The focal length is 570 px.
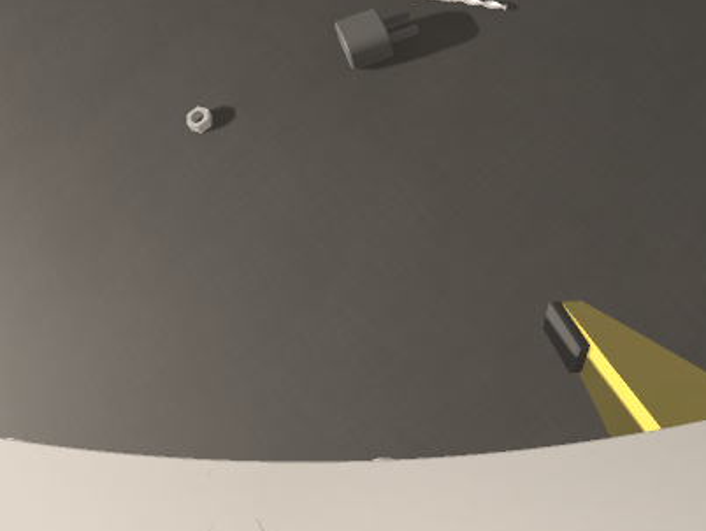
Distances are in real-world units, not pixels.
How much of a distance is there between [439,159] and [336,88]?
2.89 inches

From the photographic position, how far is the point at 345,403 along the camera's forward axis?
25.1 centimetres

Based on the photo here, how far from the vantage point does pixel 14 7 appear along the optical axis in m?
0.395

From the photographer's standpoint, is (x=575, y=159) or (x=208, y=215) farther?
(x=208, y=215)

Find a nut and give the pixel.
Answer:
(202, 123)

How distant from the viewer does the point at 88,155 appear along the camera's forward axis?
0.322 metres

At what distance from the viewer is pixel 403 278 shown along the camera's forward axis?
10.46 inches

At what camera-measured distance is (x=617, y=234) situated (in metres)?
0.254

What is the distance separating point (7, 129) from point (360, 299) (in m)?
0.282

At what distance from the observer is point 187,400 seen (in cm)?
26.3

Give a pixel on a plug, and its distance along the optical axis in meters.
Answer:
(371,36), 0.287 meters

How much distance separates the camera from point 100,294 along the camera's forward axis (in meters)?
0.289

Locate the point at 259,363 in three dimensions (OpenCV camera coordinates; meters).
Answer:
(-0.044, 0.046, 0.264)

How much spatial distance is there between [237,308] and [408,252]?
86mm

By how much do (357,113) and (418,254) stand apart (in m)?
0.087

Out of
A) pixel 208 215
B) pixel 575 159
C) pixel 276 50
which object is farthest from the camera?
pixel 276 50

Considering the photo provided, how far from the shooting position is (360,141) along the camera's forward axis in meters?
0.293

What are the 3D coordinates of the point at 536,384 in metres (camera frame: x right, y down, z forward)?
(0.081, 0.053, 0.240)
